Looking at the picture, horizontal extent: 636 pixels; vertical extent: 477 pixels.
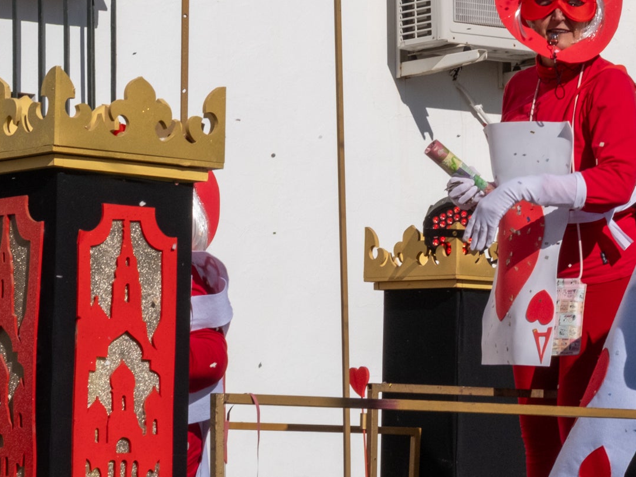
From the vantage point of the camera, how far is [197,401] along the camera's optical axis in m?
12.1

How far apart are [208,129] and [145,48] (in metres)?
8.98

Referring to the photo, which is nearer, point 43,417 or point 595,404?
point 43,417

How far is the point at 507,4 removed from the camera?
1241 centimetres

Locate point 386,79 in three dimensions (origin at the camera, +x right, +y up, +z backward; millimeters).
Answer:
(298, 691, -19680)

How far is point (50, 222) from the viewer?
8.90 metres

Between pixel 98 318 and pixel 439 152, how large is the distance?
3.71m

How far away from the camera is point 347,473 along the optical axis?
11145mm

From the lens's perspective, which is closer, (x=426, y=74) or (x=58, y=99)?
(x=58, y=99)

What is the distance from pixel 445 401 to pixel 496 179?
2.19 feet

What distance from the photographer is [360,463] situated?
19.5 metres

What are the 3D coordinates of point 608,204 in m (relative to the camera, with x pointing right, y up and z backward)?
(0.74, 0.09, -11.48)

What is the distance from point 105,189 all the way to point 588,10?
3.15 meters

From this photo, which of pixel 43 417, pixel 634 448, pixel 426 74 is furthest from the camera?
pixel 426 74

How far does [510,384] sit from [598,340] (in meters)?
4.26

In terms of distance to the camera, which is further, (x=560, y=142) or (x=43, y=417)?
(x=560, y=142)

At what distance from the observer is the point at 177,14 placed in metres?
18.4

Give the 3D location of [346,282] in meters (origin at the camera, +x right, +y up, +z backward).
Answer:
(0.08, -0.12, -12.12)

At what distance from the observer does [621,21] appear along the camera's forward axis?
70.3ft

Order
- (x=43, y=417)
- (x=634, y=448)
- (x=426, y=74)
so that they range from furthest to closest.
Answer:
(x=426, y=74), (x=634, y=448), (x=43, y=417)

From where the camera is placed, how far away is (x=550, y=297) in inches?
454

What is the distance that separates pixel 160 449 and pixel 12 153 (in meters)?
0.67

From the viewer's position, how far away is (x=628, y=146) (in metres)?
11.6
